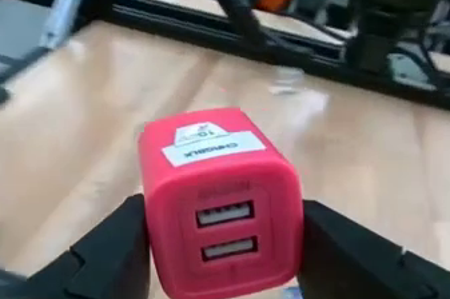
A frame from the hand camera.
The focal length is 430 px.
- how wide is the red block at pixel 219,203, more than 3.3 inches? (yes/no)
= no
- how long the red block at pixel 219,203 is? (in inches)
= 2.0
